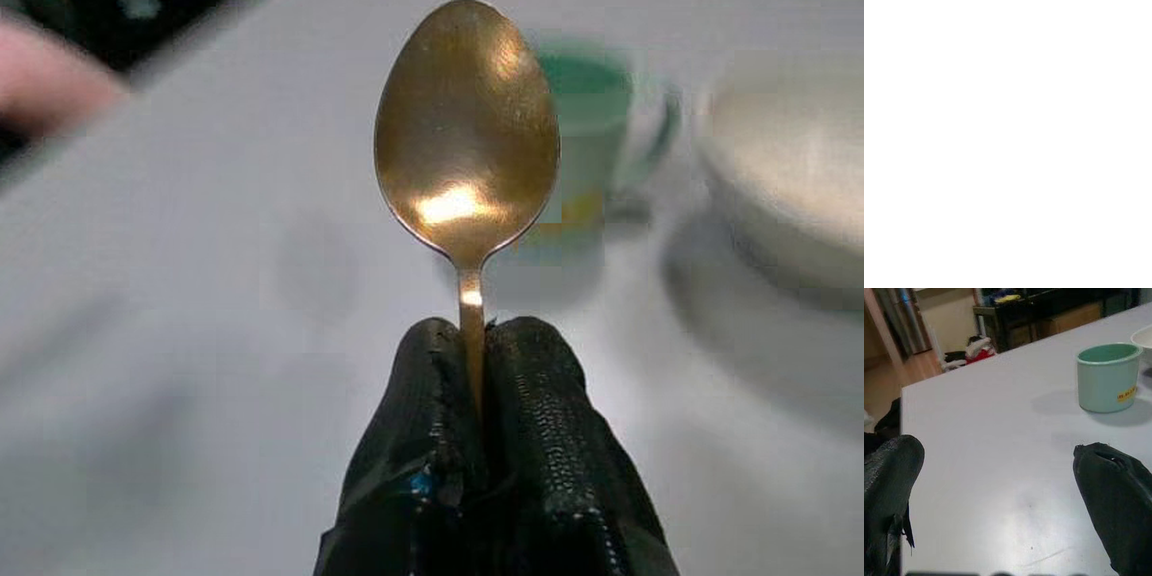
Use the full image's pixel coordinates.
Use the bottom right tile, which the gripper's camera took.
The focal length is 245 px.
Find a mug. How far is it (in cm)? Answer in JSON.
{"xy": [1107, 377], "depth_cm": 33.0}
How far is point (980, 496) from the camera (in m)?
0.295
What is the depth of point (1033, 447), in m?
0.347
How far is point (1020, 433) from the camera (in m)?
0.381
